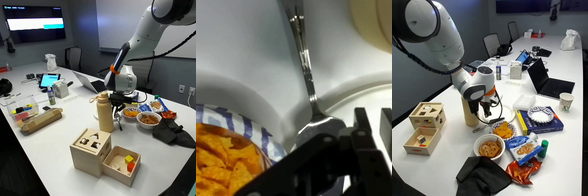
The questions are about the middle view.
Let me know the depth of the surface at (x=206, y=133).
186 mm
Depth reading at the patterned bowl @ (x=218, y=119)?
168 mm
Estimate how far the patterned bowl @ (x=218, y=119) lies from the spoon @ (x=305, y=60) in the physical scene.
83 mm
Measure the straight-line distance from the surface at (x=217, y=94) to the surface at (x=307, y=46).
84 mm
distance from camera to the spoon @ (x=305, y=60)?
202 mm
Can you estimate how far the surface at (x=317, y=138) is from the surface at (x=206, y=133)?
101 mm
